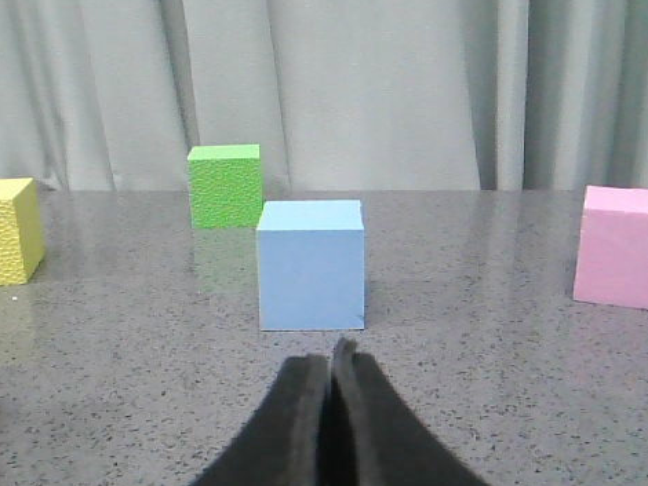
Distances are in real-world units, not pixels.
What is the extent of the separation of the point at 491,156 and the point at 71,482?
0.547 metres

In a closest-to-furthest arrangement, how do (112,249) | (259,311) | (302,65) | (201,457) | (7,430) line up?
1. (201,457)
2. (7,430)
3. (259,311)
4. (112,249)
5. (302,65)

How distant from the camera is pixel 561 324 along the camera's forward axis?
1.272 feet

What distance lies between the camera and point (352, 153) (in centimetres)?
69.9

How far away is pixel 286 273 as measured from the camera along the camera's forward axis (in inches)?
14.78

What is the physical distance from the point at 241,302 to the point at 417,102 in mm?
336

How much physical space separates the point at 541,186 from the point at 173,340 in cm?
48.0

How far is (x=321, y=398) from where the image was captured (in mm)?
103

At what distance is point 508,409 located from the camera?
12.03 inches

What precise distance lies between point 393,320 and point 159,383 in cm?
14.0

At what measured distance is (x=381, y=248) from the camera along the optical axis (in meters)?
0.522

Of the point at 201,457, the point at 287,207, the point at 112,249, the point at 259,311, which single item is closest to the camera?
the point at 201,457

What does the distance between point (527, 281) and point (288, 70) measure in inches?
13.91

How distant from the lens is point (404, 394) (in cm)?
31.9

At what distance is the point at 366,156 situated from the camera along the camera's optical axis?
69.7cm

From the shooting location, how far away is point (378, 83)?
26.54 inches

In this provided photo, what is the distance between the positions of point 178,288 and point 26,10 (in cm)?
40.3

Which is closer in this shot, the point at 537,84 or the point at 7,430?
the point at 7,430

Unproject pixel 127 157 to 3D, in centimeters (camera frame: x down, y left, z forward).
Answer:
(-8.9, 20.4, 70.6)

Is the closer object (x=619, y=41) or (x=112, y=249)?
(x=112, y=249)

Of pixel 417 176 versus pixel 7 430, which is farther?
pixel 417 176

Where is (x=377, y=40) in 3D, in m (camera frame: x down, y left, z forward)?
(-0.198, -0.052, 0.663)

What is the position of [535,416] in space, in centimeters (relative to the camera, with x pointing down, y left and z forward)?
(7.7, -9.3, 29.9)
